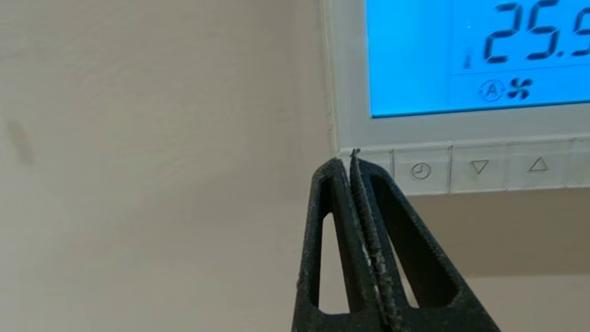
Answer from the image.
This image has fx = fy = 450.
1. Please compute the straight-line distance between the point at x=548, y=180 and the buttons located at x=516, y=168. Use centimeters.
0.9 centimeters.
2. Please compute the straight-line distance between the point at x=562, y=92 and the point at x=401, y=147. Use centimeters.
4.1 centimeters.
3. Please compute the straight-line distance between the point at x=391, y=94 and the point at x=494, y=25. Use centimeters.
2.8 centimeters.
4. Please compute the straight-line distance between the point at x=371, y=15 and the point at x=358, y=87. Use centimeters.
1.8 centimeters.
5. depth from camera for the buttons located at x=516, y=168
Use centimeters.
12.2 centimeters.
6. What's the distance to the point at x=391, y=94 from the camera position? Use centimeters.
11.8 centimeters.
